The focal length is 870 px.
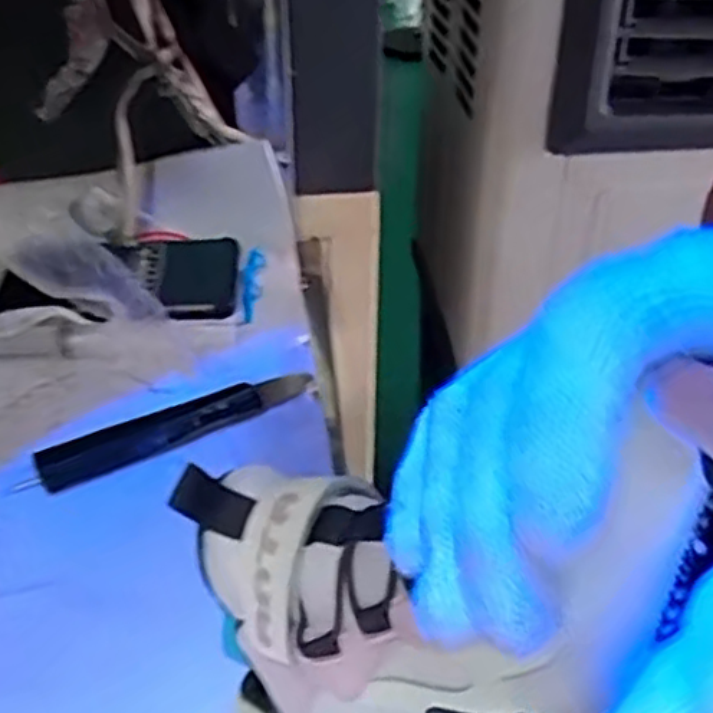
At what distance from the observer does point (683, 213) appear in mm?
790

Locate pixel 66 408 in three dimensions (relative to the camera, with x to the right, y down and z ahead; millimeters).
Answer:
(-176, 32, 518)

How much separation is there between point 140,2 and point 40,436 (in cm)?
26.8

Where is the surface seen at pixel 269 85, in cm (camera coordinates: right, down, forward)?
(-6.2, -19.2, 60.4)

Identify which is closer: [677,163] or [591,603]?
[591,603]

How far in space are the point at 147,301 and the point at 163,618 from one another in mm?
207

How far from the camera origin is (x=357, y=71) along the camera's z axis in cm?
65.7

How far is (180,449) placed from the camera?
48.7 centimetres

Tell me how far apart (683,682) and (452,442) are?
0.266 ft

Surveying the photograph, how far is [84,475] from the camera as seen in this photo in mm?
466

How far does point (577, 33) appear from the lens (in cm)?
71.0

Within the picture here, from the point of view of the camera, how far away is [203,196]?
0.627 m

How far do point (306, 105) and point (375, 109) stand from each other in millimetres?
65

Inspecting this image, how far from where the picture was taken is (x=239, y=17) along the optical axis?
0.561 metres

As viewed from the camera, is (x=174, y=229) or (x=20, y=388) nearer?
(x=20, y=388)

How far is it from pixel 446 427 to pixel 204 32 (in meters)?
0.422

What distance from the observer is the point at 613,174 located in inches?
30.76

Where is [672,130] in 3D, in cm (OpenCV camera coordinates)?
(27.0, -19.5, 75.2)

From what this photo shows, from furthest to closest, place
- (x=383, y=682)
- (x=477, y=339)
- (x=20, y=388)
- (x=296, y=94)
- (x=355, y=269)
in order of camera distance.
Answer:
1. (x=477, y=339)
2. (x=355, y=269)
3. (x=296, y=94)
4. (x=20, y=388)
5. (x=383, y=682)

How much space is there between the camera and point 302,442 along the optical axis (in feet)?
1.640

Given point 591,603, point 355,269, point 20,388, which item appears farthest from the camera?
point 355,269

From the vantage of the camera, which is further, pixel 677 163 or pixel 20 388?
pixel 677 163

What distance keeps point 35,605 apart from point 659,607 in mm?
313
